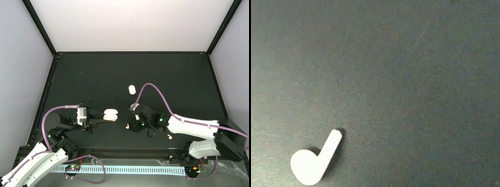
**Question:** Based on this photo, what's the distance between the surface at [307, 72] and the mat at [468, 36], in millimetres? No need to be exact.
**Answer:** 85 mm

**Question:** The mat at [468, 36] is how far from the camera, in millimetres? No need to be exact.
**Answer:** 174 mm

**Question:** how far the surface at [329, 158] from the surface at [489, 130]
(in millimetres) No need to be exact.
**Answer:** 77 mm

**Question:** What distance separates the surface at [371, 35] from the camera, in millimetres? No need to be exact.
**Answer:** 178 mm

**Question:** What's the camera depth reading for the surface at [307, 72], in millimetres? No need to be exact.
**Answer:** 176 mm

**Question:** Estimate the distance that separates the surface at [371, 35] and the surface at [464, 30]. (in millimetres) No need to be exact.
**Answer:** 46 mm

**Question:** Check: the surface at [489, 130] nearer than 400 mm to camera? (yes/no)
**Answer:** yes

